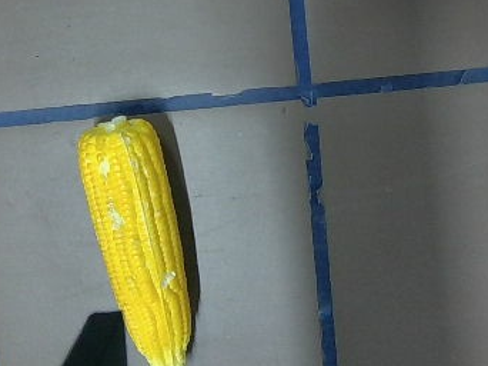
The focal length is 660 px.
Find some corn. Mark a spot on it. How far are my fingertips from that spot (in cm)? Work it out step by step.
Where the fingertips would meet: pixel (322, 324), depth: about 16.0 cm
Corn: pixel (122, 169), depth: about 39.9 cm
Forward = object depth - fingertip depth = 39.9 - 16.0 = 23.9 cm
Right of the fingertips: about -10.2 cm
Down from the fingertips: about -0.8 cm
Total distance = sqrt(forward^2 + right^2 + down^2) = sqrt(23.9^2 + (-10.2)^2 + (-0.8)^2) = 26.0 cm
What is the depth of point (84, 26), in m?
0.433
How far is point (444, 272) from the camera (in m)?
0.461
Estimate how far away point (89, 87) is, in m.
0.440
